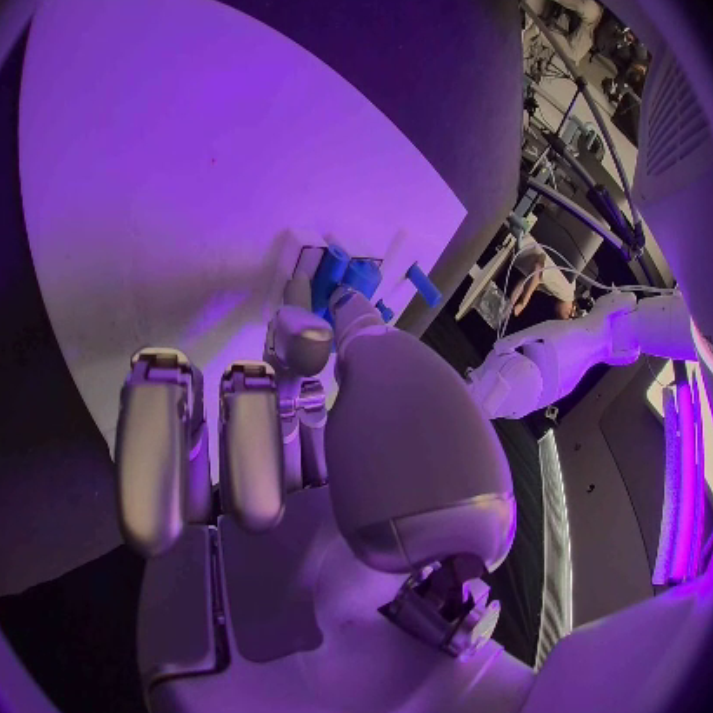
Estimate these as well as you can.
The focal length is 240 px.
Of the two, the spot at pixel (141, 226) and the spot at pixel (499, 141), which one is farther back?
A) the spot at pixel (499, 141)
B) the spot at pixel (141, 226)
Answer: A)
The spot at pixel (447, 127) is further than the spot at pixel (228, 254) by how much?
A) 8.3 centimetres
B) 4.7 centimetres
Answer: B)
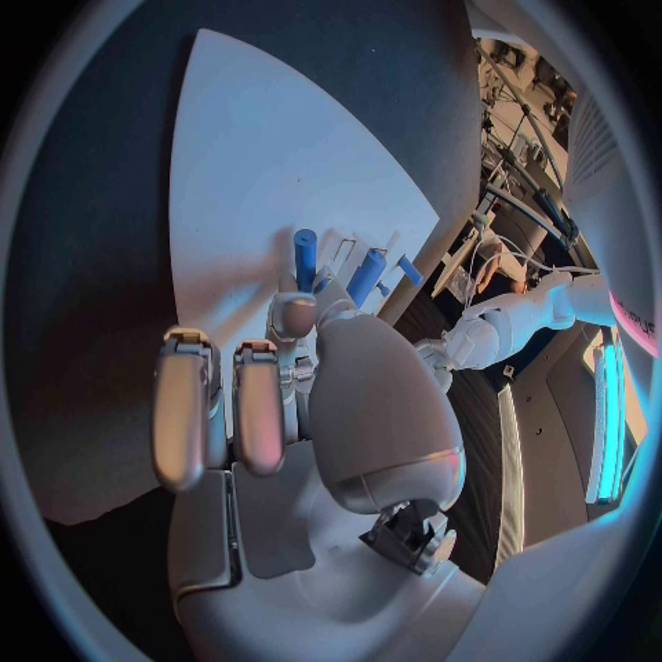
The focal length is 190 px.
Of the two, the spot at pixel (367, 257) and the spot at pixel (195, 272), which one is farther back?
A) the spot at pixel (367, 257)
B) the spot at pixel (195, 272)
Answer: A)
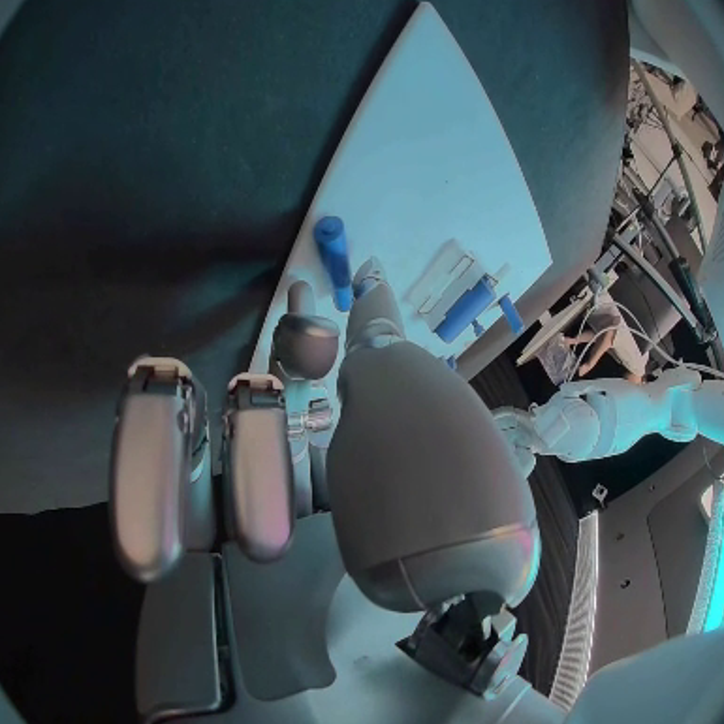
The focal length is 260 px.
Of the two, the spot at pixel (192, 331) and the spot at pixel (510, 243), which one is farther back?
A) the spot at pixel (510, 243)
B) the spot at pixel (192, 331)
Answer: A)
